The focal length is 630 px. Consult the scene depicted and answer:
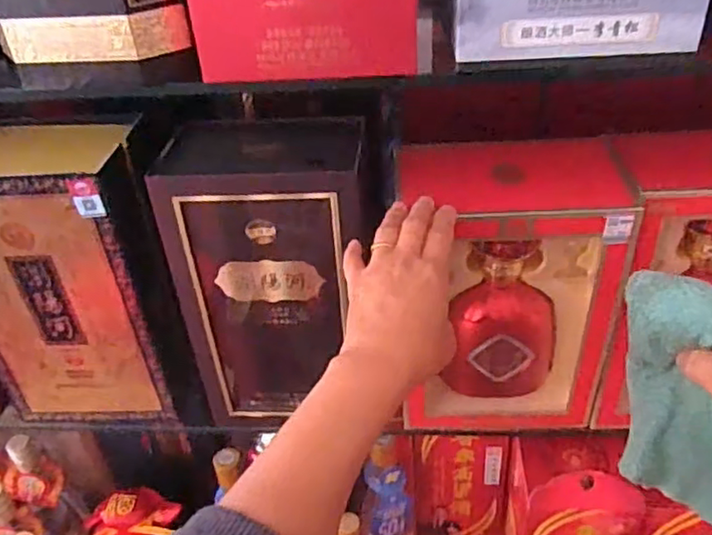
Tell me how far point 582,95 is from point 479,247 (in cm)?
15.1

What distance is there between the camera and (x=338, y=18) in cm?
41.6

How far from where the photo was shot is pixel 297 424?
347 millimetres

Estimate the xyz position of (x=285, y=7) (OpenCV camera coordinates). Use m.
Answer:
(-0.046, -0.170, 0.414)

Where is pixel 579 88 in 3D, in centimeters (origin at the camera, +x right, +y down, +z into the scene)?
(18.4, -14.7, 52.0)

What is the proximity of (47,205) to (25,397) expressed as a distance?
0.26 meters

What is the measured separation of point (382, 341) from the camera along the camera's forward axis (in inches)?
15.10

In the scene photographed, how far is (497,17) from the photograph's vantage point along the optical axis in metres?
0.41

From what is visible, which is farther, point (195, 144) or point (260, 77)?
point (195, 144)

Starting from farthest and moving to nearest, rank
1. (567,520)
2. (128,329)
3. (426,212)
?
(567,520) > (128,329) > (426,212)

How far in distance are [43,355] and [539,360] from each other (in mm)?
493

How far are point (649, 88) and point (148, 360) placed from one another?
519mm

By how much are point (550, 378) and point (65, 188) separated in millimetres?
476

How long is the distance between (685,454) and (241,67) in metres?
0.39

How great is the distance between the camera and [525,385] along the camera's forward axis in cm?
62.1

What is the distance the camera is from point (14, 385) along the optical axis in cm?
66.2

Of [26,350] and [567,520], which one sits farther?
[567,520]

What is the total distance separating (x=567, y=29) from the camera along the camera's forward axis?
413 mm

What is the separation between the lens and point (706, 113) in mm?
518

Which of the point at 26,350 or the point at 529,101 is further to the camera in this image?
the point at 26,350

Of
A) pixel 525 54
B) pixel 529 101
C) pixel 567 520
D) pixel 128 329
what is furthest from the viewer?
pixel 567 520

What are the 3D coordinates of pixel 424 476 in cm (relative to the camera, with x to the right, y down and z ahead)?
(9.5, 29.1, 88.1)

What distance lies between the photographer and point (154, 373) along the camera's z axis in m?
0.64
